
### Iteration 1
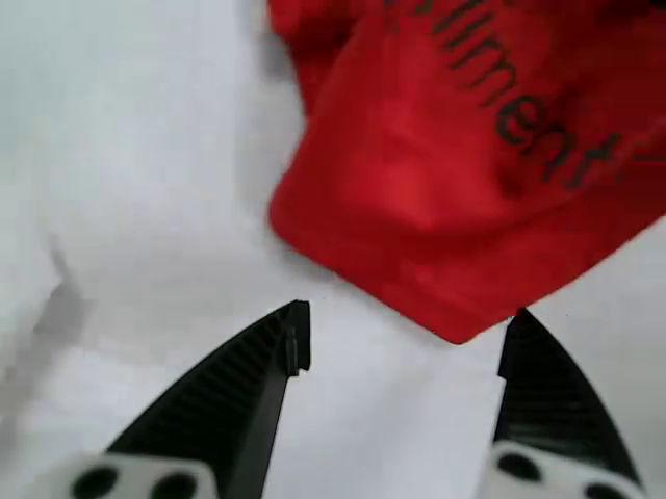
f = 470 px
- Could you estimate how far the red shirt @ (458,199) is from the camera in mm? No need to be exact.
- It's roughly 154 mm from the lens.
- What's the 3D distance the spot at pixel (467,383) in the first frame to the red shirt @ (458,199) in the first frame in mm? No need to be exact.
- roughly 79 mm

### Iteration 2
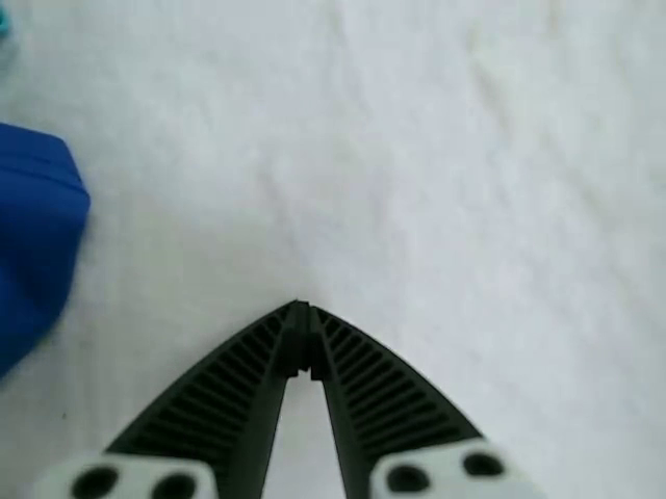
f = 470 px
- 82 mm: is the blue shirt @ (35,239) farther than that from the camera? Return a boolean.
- True
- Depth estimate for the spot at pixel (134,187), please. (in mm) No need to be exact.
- Estimated at 120 mm.
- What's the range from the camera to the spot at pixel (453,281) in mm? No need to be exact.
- Close to 121 mm.
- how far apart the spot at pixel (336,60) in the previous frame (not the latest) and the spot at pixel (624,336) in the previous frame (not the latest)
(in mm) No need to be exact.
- It's about 148 mm.
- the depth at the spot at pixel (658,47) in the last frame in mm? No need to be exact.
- Depth: 110 mm.
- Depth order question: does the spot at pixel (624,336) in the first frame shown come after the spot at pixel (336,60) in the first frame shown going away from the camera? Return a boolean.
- True
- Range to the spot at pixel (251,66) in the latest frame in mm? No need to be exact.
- 114 mm from the camera.
